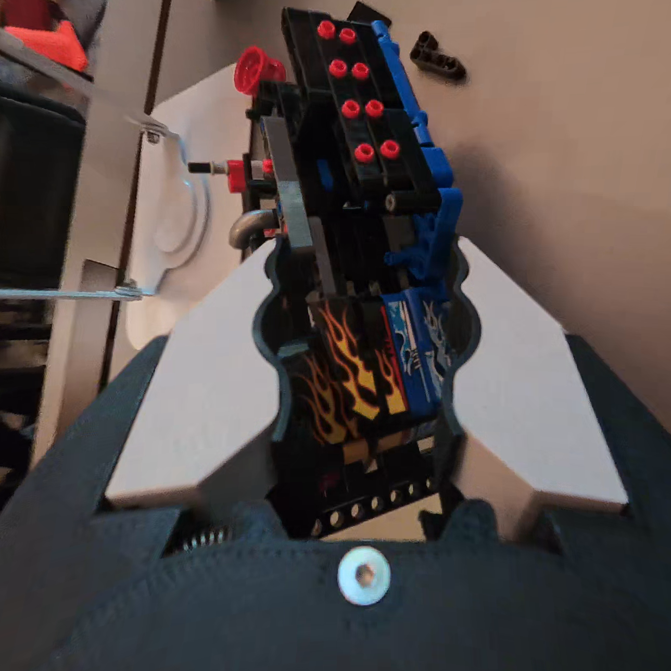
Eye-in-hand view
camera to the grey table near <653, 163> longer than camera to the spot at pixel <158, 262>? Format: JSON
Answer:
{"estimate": false}
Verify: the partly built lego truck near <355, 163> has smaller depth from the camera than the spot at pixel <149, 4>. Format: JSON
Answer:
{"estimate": true}
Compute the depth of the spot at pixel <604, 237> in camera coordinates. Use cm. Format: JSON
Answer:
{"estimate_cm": 14.9}
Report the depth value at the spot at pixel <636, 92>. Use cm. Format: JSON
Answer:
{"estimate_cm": 13.9}
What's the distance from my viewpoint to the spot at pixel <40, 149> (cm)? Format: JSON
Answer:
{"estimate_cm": 115.2}
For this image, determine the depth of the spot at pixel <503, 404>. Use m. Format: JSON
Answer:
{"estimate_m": 0.075}
